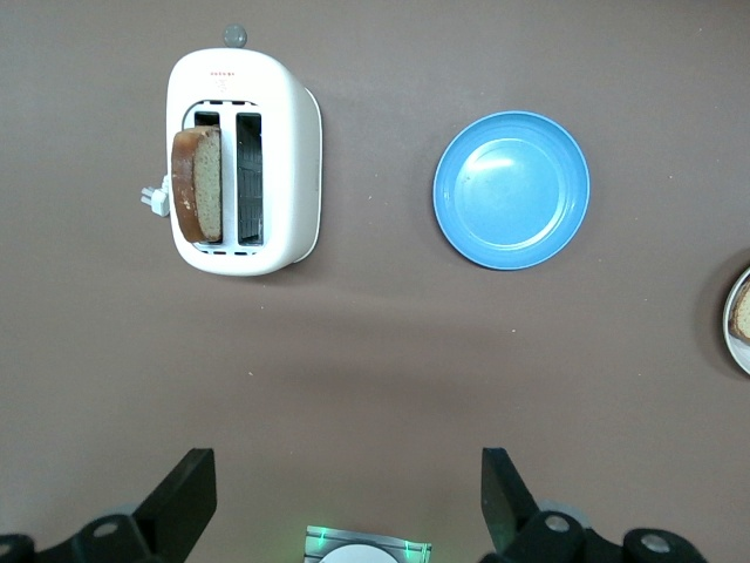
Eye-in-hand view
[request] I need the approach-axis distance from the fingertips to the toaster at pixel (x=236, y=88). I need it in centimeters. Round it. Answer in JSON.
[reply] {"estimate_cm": 29}
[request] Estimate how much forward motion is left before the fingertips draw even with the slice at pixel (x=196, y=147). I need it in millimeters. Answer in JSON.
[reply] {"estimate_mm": 242}
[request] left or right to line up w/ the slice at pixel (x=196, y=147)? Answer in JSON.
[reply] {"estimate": "left"}
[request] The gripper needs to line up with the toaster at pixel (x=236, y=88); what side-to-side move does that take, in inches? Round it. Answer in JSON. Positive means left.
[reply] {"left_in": 5}
